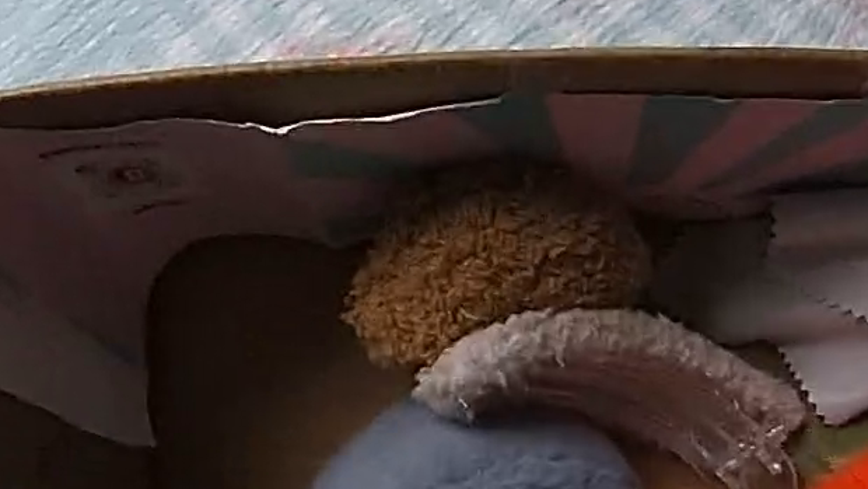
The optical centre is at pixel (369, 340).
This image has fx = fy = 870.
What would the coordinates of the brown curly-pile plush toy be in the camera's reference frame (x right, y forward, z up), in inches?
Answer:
[0.9, 6.5, 0.2]
